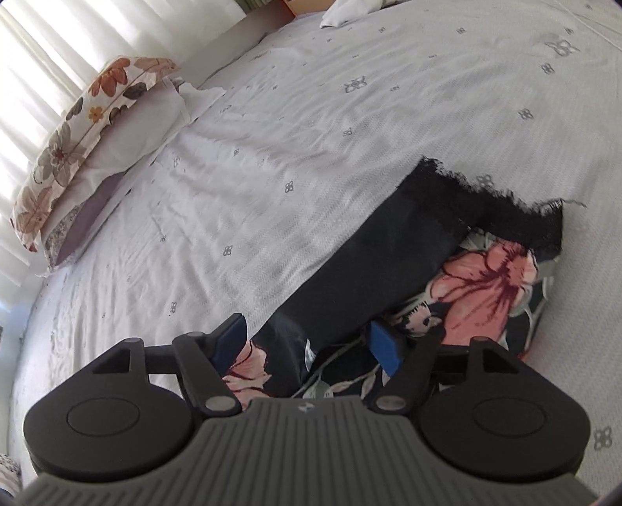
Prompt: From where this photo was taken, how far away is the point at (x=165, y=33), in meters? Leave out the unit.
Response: 0.862

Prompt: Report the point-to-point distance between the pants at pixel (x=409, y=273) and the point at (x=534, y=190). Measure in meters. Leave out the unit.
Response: 0.096

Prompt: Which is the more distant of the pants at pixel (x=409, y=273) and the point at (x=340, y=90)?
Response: point at (x=340, y=90)

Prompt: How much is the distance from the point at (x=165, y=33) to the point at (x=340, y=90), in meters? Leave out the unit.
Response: 1.103

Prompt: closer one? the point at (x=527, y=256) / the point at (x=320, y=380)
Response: point at (x=527, y=256)

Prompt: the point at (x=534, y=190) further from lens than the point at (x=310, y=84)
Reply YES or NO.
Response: NO

